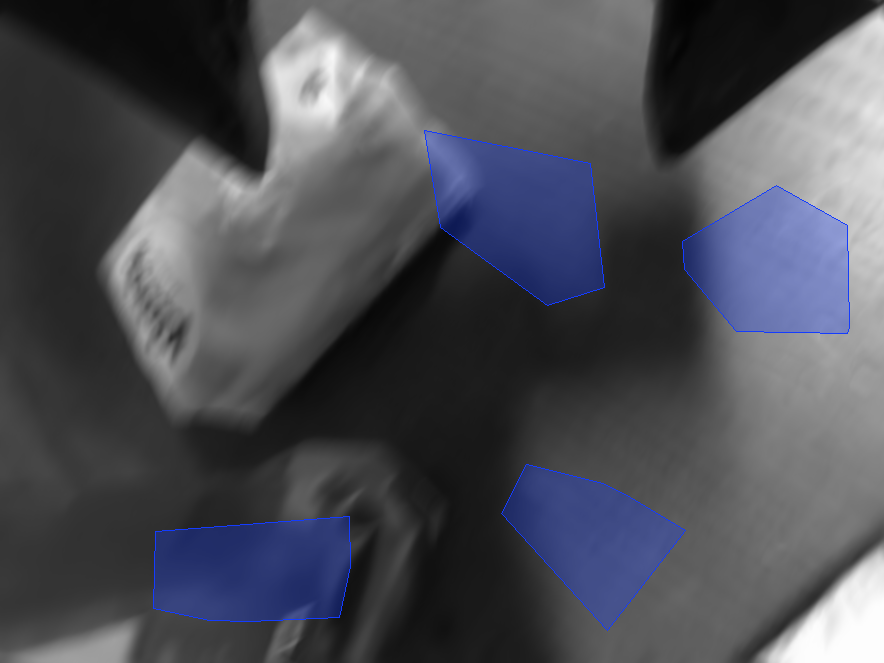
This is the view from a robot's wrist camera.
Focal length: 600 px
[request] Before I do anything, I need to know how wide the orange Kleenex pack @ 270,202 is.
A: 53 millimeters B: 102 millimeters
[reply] A
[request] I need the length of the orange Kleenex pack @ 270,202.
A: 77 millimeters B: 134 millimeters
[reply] A
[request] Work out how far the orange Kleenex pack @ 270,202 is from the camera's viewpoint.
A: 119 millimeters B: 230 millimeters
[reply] A
